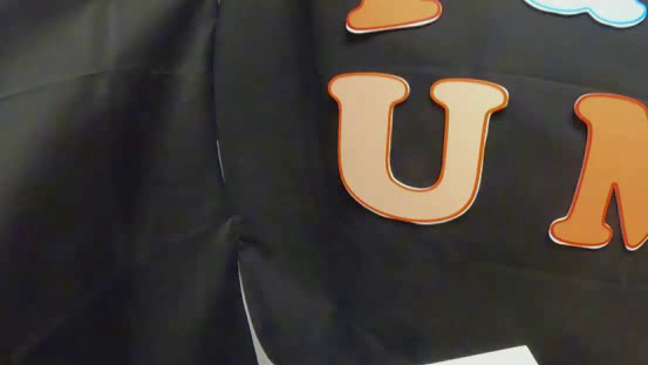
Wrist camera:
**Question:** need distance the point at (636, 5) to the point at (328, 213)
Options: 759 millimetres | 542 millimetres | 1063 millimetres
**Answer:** 759 millimetres

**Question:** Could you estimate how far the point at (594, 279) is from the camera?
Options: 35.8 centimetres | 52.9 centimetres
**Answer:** 52.9 centimetres

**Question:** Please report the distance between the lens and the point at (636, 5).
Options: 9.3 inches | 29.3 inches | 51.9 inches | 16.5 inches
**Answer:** 16.5 inches

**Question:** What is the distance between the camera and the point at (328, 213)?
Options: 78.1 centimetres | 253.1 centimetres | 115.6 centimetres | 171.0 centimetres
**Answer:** 78.1 centimetres

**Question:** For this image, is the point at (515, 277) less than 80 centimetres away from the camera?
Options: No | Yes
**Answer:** Yes

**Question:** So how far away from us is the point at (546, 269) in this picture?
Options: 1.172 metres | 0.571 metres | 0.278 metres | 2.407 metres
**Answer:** 0.571 metres

